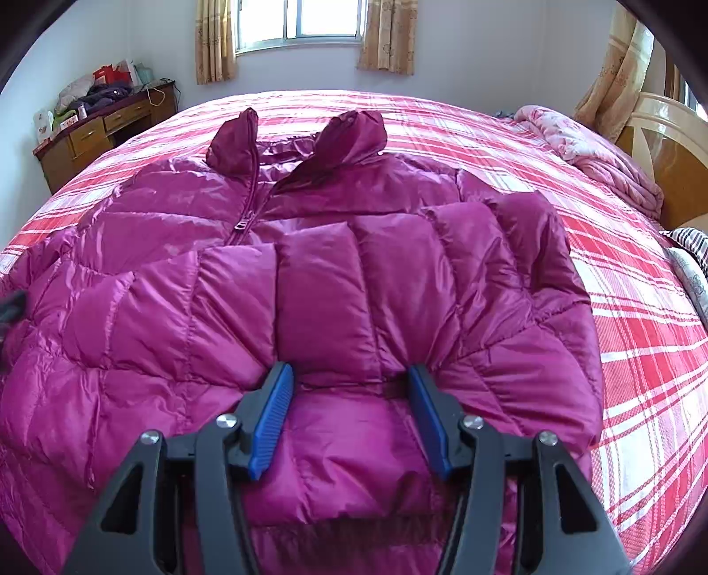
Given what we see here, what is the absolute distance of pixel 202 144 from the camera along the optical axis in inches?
13.84

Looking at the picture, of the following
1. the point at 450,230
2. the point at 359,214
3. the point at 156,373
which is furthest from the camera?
the point at 359,214

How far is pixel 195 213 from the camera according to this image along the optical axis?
17.3 centimetres

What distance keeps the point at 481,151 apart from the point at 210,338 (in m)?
0.47

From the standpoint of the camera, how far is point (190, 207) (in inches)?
6.96

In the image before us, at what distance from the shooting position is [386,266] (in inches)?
4.87

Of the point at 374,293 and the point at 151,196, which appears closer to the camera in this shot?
the point at 374,293

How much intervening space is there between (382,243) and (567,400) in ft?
0.37

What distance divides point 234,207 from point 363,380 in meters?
0.16

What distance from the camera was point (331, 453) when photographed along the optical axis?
0.08m

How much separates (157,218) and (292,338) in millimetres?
154

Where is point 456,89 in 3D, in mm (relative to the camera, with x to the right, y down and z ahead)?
(770, -1467, 1324)

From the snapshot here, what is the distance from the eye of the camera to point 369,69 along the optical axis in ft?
4.39

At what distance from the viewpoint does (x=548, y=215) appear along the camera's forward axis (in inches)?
5.16

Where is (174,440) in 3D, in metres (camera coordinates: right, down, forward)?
(-0.054, 0.043, 0.064)

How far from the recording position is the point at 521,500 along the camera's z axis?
51mm

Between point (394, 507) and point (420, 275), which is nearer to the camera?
point (394, 507)

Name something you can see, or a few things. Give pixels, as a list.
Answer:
- red plaid bedspread (641, 335)
